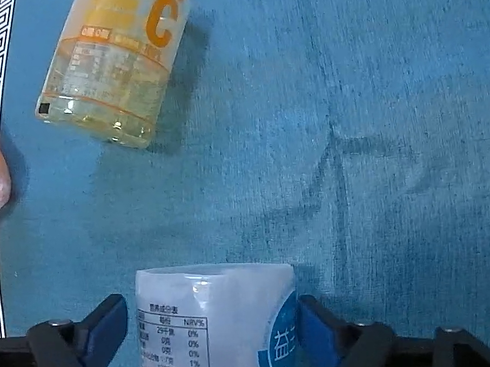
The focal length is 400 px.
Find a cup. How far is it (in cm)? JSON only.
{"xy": [218, 342], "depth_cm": 12.3}
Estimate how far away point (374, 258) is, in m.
0.159
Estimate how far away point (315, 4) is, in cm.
17.8
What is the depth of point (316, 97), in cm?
17.5
